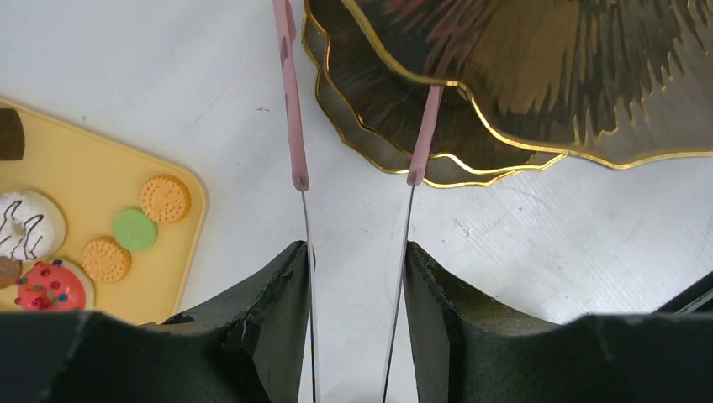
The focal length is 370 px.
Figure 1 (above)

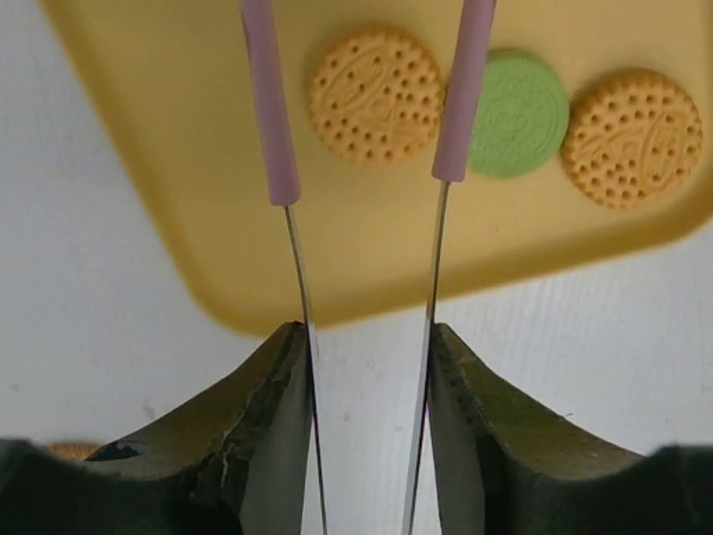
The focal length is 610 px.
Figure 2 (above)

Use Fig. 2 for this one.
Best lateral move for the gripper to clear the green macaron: left.
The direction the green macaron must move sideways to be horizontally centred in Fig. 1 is right.
